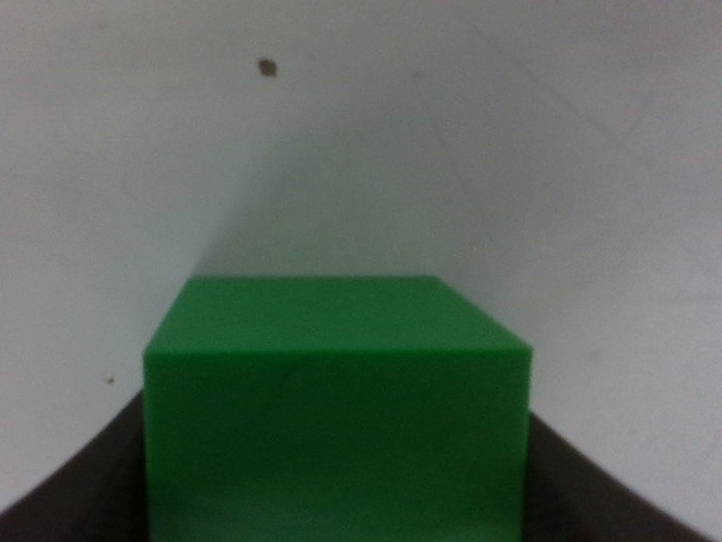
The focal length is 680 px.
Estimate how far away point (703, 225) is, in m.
0.150
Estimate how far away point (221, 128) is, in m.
0.141
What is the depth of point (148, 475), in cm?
9.7
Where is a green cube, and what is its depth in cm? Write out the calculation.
Position in the image: (336, 386)
Edges: (145, 409), (527, 409)
Size in the image = 527 - 145 = 382 px
Actual size: about 5.4 cm
Depth = focal length * actual size / size in the image = 680 * 5.4 / 382 = 9.6 cm
